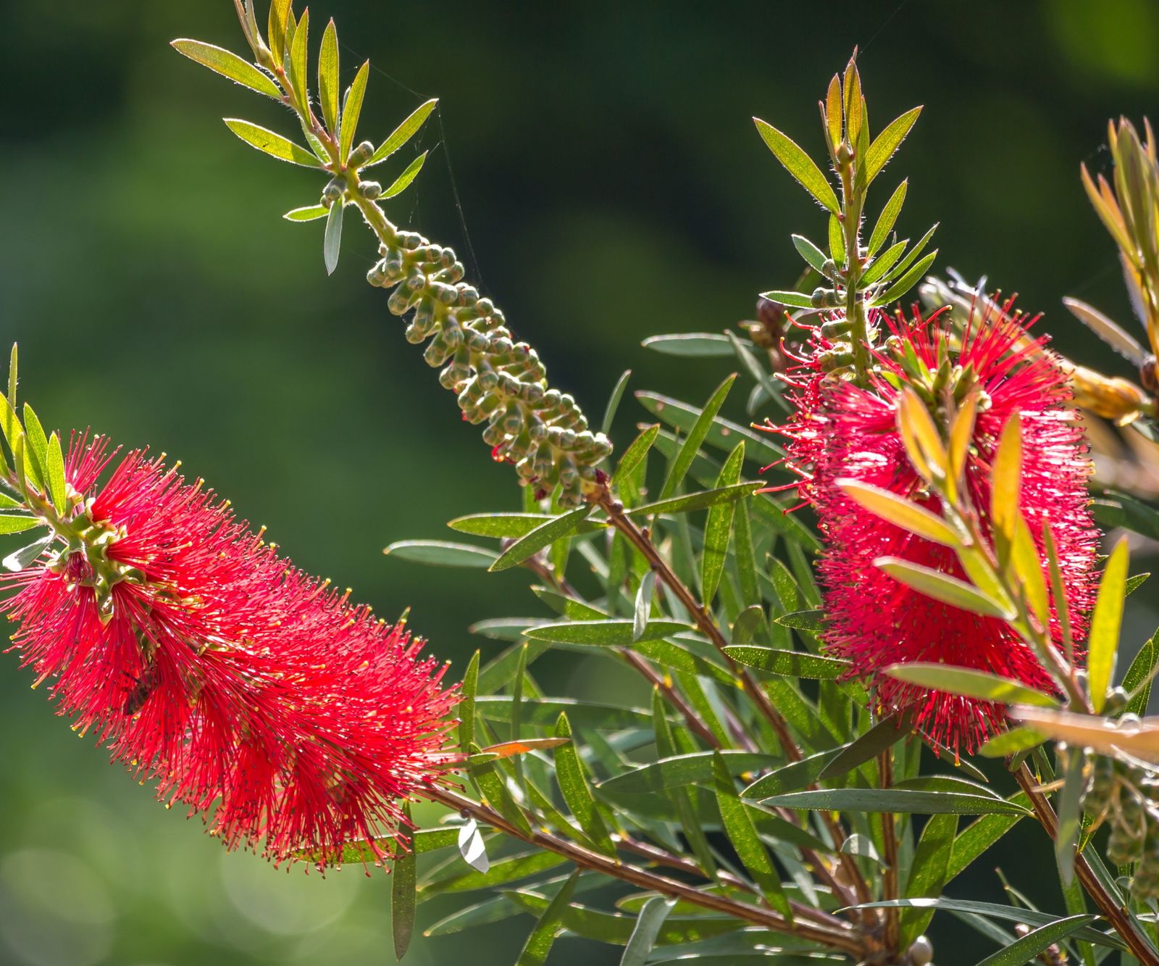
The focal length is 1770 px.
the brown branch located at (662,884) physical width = 0.4 centimetres
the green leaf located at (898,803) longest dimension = 6.2 centimetres
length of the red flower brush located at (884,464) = 9.8 centimetres
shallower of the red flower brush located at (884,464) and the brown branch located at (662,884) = the red flower brush
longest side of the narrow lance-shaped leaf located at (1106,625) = 3.4 centimetres
